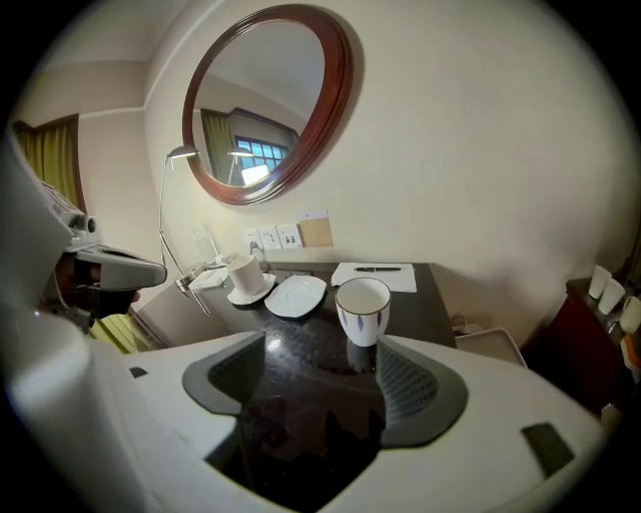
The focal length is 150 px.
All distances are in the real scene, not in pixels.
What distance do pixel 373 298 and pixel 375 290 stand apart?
1.3cm

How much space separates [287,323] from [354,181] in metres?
0.378

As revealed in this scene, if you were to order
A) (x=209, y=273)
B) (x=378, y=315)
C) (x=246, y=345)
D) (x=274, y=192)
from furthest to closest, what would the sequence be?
1. (x=209, y=273)
2. (x=274, y=192)
3. (x=378, y=315)
4. (x=246, y=345)

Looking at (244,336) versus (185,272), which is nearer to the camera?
(244,336)

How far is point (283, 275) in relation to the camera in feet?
1.619

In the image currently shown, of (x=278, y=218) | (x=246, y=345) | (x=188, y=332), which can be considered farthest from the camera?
(x=278, y=218)

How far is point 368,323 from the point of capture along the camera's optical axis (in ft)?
0.571

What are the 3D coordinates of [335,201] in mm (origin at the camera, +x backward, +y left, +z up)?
(-412, -37, 164)

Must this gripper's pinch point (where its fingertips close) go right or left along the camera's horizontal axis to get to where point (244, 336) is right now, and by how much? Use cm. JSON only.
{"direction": "left", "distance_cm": 3.7}

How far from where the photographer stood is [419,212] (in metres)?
0.340

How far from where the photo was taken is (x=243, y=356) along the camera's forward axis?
6.2 centimetres

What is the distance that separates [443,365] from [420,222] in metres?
0.394

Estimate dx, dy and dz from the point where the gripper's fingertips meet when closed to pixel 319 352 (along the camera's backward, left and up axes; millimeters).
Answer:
(-123, -3, -102)

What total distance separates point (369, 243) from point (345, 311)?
0.294 m

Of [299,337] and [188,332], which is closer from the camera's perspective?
[299,337]

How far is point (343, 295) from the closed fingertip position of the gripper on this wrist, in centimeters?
12.2

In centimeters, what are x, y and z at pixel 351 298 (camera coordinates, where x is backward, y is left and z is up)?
(-22.7, -4.5, -6.0)

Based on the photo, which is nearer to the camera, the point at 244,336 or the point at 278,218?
the point at 244,336

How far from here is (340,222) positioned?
1.429 feet

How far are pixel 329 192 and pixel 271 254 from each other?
1.126ft

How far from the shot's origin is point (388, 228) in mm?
391

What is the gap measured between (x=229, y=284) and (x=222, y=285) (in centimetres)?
3.6

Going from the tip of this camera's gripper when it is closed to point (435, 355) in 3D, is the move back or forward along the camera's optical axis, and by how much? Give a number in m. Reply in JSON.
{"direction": "back", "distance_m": 0.053}

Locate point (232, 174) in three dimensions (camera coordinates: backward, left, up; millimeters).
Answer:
(-471, 332, 315)

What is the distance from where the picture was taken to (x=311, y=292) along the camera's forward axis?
0.365 meters

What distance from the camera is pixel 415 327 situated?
0.227 m

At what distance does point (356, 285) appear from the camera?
23.2 centimetres
